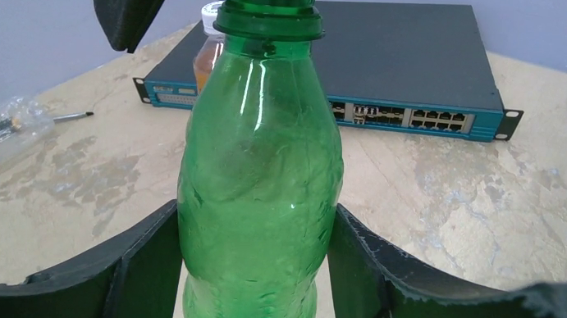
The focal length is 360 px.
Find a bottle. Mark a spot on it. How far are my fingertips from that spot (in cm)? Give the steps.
Where the fingertips would meet: at (256, 210), depth: about 14.8 cm
Bottle: at (261, 165), depth: about 10.2 cm
Forward = object depth - fingertip depth = 10.2 - 14.8 = -4.6 cm
Right of the fingertips: about 0.4 cm
Down from the fingertips: about -2.0 cm
Distance = sqrt(forward^2 + right^2 + down^2) = sqrt((-4.6)^2 + 0.4^2 + (-2.0)^2) = 5.0 cm
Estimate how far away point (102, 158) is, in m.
0.44
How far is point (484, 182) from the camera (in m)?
0.36
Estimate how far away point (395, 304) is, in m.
0.07
